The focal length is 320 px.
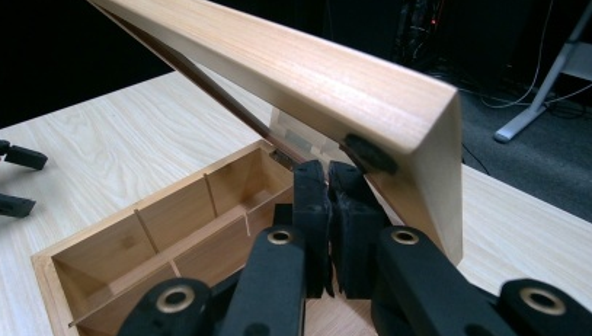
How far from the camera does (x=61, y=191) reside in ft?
1.343

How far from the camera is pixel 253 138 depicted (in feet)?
1.613

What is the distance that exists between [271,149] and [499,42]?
2.040 meters

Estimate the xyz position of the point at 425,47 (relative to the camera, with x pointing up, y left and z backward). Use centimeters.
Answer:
(82.2, -88.1, -213.5)

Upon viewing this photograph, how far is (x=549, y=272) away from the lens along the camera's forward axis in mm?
313

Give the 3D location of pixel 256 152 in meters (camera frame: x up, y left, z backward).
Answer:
(0.017, 0.042, -0.340)

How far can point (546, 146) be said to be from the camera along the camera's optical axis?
1.544 metres

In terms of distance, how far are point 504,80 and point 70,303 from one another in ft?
8.276

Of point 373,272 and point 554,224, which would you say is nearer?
point 373,272

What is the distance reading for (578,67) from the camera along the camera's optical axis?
1527mm

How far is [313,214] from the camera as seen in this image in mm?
75

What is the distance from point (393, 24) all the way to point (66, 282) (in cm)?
173.4

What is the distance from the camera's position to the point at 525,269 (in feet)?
1.033

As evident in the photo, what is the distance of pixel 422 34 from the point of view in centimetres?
203.6

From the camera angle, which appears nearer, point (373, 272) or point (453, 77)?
point (373, 272)

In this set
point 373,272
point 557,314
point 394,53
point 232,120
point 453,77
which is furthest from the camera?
point 453,77

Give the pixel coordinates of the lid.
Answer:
[294,72]

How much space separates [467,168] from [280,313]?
45.3 centimetres
